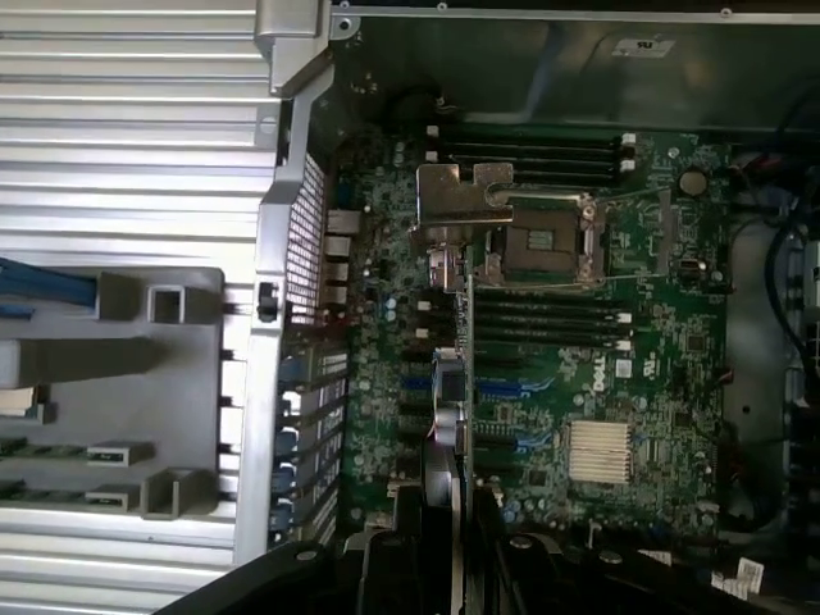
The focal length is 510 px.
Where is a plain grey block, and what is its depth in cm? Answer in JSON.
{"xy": [30, 361], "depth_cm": 29.2}
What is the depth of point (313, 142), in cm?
29.9
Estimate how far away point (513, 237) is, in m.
0.390
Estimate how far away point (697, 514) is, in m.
0.370
